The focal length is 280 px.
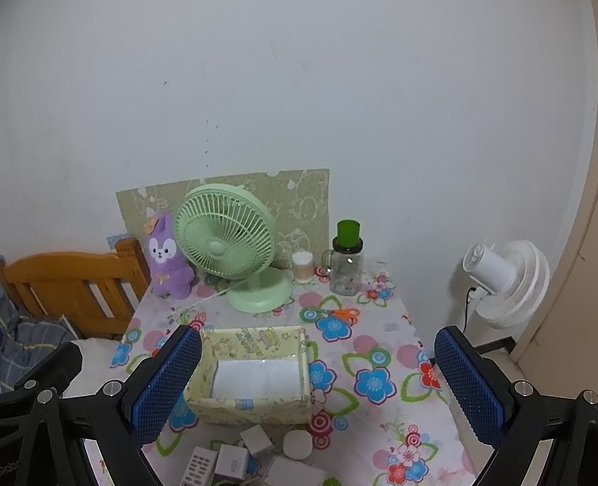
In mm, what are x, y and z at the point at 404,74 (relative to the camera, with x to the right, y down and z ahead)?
(251, -414, 559)

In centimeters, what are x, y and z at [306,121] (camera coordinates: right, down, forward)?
(1.4, -28.7, 62.0)

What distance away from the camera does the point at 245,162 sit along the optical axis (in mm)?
664

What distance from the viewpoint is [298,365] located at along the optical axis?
516mm

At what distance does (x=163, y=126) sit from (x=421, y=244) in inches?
31.69

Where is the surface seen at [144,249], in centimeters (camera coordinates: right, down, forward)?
(-47.4, 1.8, 76.5)

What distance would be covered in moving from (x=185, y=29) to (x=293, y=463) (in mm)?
880

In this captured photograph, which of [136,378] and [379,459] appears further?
[379,459]

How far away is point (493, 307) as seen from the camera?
0.68 m

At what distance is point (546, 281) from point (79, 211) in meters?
1.42

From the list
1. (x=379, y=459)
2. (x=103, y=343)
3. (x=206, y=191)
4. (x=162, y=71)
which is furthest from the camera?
(x=103, y=343)

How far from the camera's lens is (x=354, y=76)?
564 mm

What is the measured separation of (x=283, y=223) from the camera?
29.69 inches

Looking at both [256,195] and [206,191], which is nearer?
[206,191]

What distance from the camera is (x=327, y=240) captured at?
0.79 metres

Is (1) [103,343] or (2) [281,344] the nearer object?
(2) [281,344]

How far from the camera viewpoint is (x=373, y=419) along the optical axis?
407 mm

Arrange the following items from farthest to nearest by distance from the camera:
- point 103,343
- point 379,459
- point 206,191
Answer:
point 103,343, point 206,191, point 379,459

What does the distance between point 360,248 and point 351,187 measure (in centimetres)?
17.5

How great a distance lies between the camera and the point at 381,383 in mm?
469

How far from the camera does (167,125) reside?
59.6 centimetres

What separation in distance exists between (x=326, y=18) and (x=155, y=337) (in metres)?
0.85

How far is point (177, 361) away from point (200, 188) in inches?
17.41
